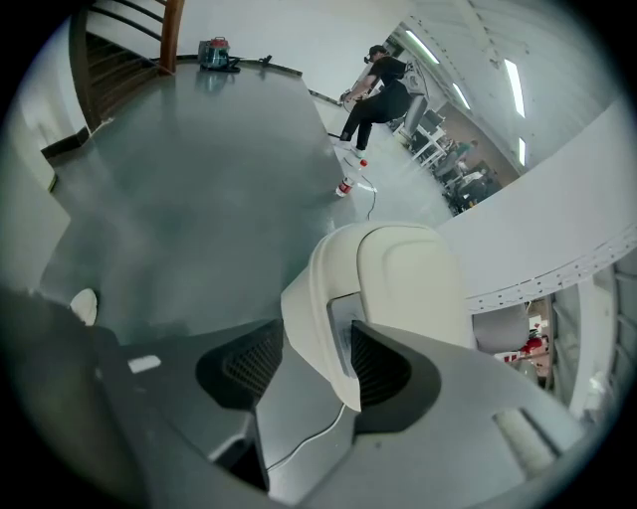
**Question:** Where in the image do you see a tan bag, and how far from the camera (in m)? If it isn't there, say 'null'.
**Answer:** null

**Question:** What is the direct line distance between point (307,122) and point (219,248)? Give it in m.
**Answer:** 1.23 metres

**Question:** At which pixel can you see the bin, and how far away, in m? If it isn't there, say 'null'.
**Answer:** (398,278), 0.14 metres

**Question:** Quick one: point (352,180) nearer the lens than point (278,327)? Reply YES or NO.
**Answer:** NO

